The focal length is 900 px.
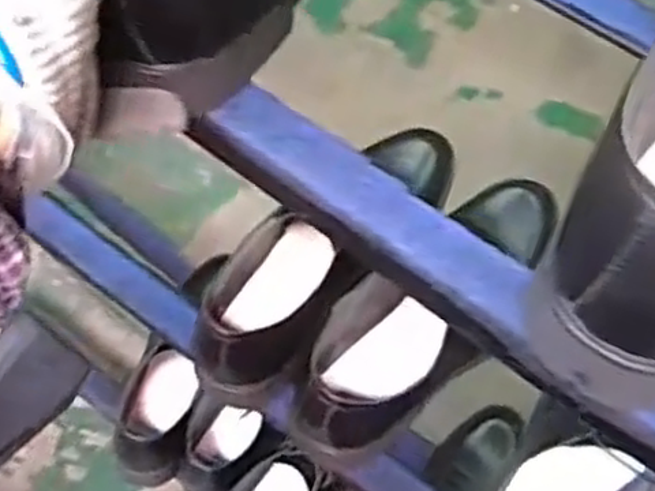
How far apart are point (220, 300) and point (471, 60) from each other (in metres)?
0.90

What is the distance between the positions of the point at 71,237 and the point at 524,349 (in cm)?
47.1

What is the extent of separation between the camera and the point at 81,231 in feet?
2.39

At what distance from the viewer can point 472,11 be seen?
1492mm

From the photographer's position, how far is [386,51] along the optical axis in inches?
56.42

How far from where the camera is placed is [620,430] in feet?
1.11

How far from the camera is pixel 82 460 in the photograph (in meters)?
1.04

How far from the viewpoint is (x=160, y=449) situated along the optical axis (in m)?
0.88

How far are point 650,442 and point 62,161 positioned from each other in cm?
23.7

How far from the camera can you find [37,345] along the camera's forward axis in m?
0.28

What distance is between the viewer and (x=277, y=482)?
1.00 m

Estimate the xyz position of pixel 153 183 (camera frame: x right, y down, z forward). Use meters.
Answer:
(-0.261, -0.092, 1.349)

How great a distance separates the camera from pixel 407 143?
74.5 centimetres

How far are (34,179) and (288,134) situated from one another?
0.13 m

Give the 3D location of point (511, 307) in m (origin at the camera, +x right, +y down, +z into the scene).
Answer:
(0.072, 0.025, 0.357)

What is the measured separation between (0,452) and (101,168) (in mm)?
1066

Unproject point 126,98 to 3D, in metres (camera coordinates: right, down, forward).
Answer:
(-0.084, -0.060, 0.374)
